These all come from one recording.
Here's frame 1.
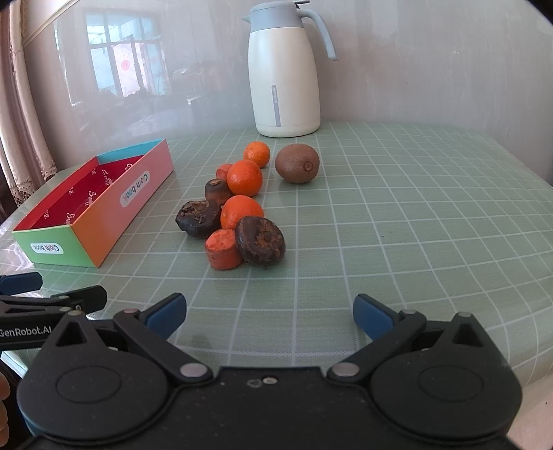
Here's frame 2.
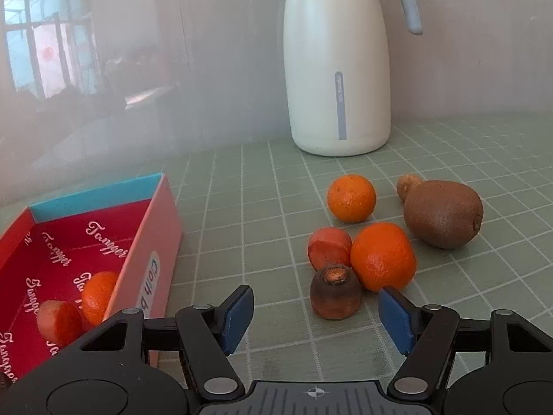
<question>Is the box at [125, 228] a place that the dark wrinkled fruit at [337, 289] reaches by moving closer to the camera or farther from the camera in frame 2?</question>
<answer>farther</answer>
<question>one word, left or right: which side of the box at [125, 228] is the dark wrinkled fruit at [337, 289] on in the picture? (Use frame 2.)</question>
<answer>right</answer>
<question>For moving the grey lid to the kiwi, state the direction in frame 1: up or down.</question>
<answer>down</answer>
